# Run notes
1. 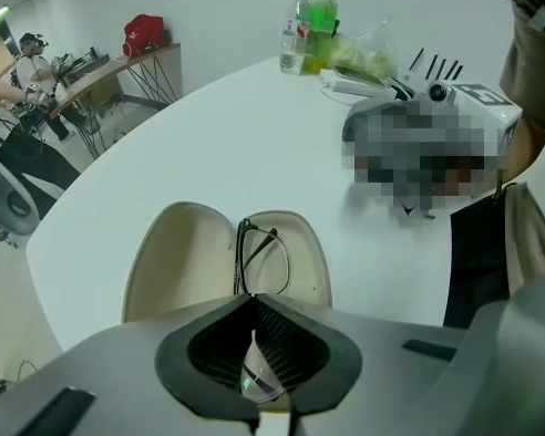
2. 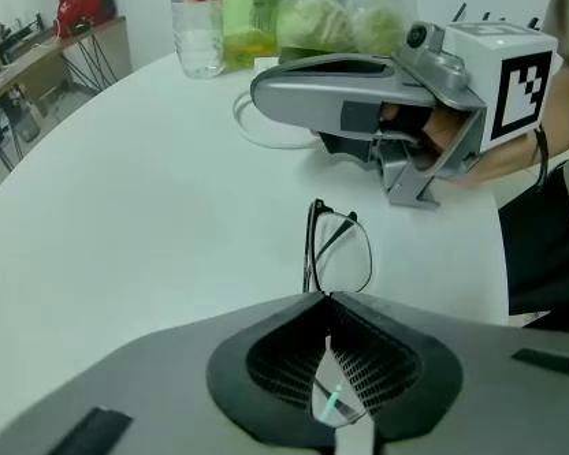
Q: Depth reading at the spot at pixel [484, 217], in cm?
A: 17.9 cm.
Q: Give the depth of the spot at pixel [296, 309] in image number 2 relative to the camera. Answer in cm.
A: 9.7 cm.
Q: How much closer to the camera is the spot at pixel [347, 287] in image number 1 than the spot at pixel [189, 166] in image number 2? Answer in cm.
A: 2.4 cm.
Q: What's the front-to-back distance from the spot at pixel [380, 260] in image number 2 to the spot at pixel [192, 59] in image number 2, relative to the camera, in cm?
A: 7.6 cm.
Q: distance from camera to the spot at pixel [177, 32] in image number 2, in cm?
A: 20.1 cm.
